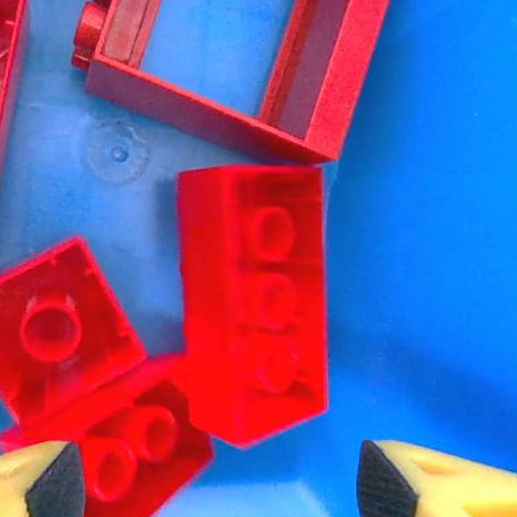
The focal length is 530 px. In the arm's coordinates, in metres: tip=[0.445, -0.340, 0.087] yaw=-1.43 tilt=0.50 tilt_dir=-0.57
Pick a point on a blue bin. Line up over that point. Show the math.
Blue bin: at (494, 213)
Going straight down, the gripper lands at: (171, 408)
Offset right in the image ~ 0.057 m
Offset up in the image ~ 0.044 m
Image right, in the arm's axes = (cos(yaw), sin(yaw)) = (cos(-1.43), sin(-1.43)) = (0.140, -0.990)
Image up, in the arm's axes = (-sin(yaw), cos(yaw)) = (0.990, 0.140)
Move = offset right * image right + offset up * image up = 0.057 * (0.140, -0.990) + 0.044 * (0.990, 0.140) = (0.052, -0.050) m
Goal = tip + move = (0.445, -0.340) + (0.052, -0.050) = (0.497, -0.390) m
Length of the move = sqrt(0.052**2 + (-0.050)**2) = 0.072 m
Lined up before moving (within 0.02 m)? 0.072 >= 0.02, so no
